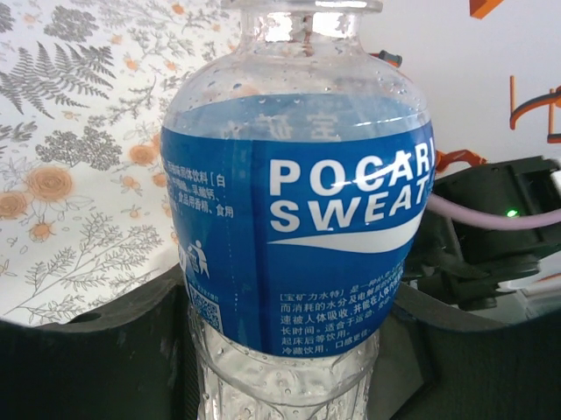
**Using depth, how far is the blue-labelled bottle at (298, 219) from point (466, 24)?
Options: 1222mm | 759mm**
759mm

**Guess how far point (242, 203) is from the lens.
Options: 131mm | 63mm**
63mm

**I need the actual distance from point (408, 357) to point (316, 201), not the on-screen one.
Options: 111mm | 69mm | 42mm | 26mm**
42mm

